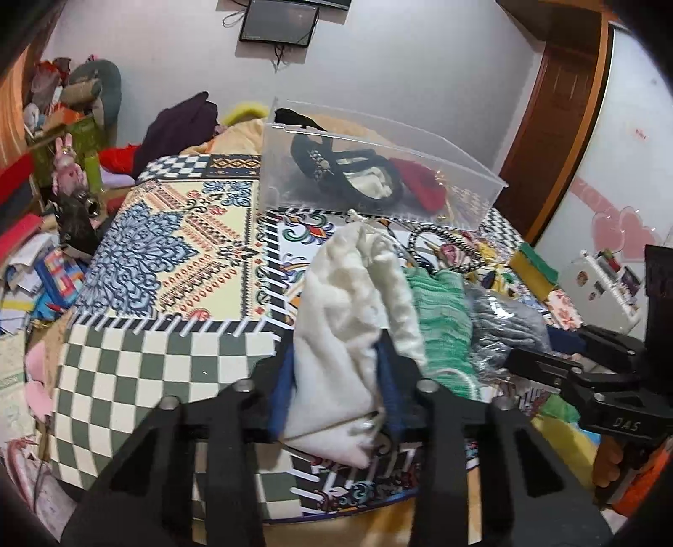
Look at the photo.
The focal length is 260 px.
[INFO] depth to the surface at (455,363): 0.114 m
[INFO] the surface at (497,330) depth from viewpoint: 0.138 m
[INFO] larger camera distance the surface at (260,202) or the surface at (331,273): the surface at (260,202)
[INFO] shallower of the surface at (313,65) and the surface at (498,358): the surface at (498,358)
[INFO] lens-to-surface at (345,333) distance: 0.109 m
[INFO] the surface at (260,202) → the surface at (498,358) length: 0.211 m
